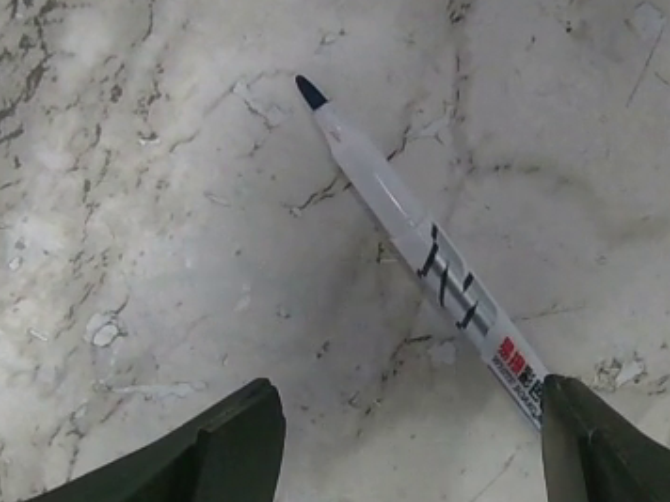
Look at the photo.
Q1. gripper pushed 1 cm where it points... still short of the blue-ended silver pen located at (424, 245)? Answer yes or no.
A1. Yes

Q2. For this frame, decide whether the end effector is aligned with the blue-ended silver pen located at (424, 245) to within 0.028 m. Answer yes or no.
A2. Yes

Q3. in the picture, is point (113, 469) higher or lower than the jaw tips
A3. Lower

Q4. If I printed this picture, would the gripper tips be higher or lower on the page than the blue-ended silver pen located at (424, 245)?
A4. Lower

